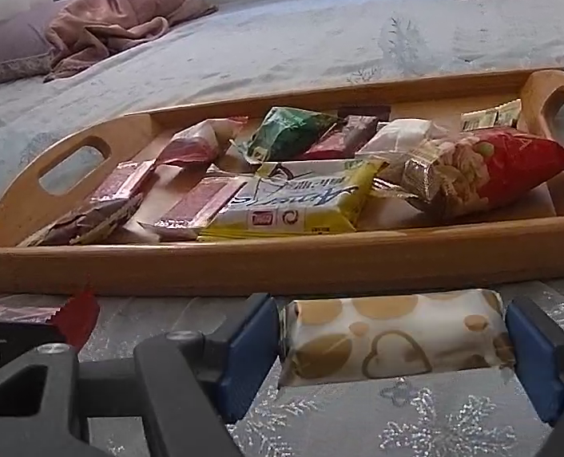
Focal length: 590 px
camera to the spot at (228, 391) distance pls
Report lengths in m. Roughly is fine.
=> 0.10 meters, roughly.
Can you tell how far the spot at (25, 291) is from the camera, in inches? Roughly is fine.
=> 12 inches, roughly.
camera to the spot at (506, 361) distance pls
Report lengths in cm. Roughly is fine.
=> Around 13 centimeters.
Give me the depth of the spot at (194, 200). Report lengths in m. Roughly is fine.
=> Its depth is about 0.34 meters.
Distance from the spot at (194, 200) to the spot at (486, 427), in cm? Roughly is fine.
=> I get 22 centimeters.
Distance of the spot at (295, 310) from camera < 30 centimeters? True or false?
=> true
